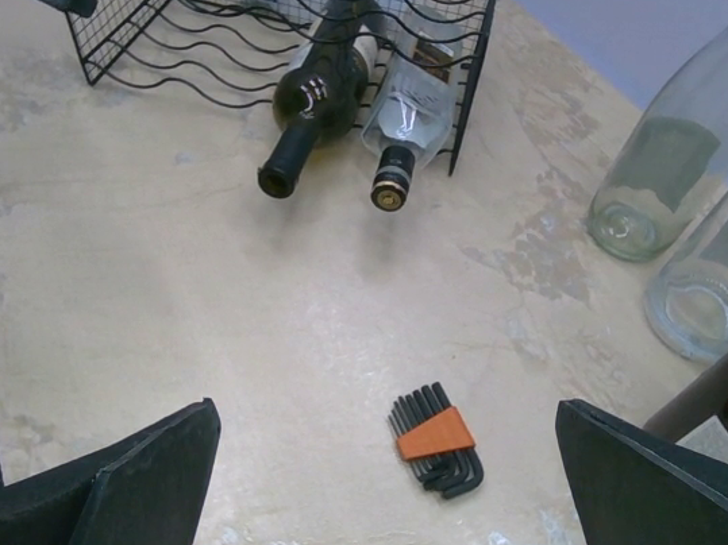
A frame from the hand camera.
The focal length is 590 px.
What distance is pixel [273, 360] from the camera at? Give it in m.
0.424 m
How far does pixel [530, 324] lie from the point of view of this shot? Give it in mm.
470 mm
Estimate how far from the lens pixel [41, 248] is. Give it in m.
0.460 m
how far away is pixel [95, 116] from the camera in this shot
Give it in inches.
22.0 in
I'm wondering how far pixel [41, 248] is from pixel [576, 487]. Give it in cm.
44.8 cm
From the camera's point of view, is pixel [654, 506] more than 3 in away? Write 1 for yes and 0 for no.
1
